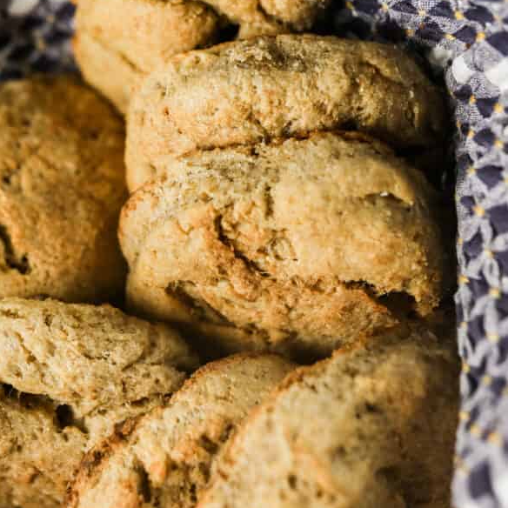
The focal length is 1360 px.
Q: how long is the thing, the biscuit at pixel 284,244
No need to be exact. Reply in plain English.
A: Estimated 7 cm.
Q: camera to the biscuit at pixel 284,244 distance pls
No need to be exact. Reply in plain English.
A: Estimated at 29 cm.
